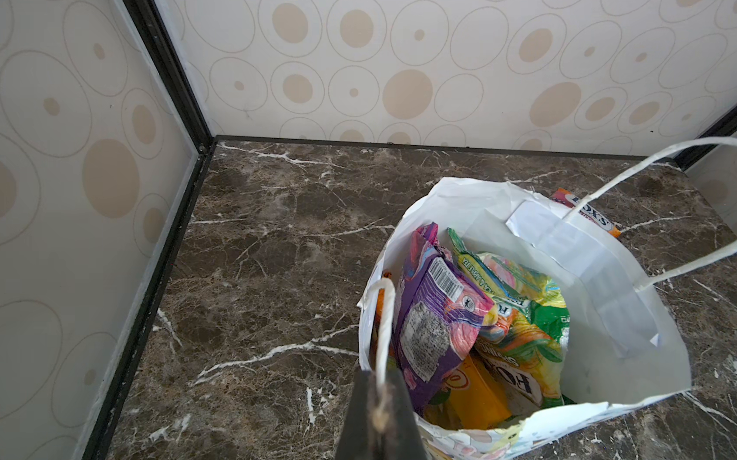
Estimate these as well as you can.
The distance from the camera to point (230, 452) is 14.1 inches.
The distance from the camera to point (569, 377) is 10.3 inches.
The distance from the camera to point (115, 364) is 17.2 inches.
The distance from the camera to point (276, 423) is 14.8 inches.
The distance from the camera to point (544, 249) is 10.8 inches.
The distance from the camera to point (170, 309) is 17.3 inches.
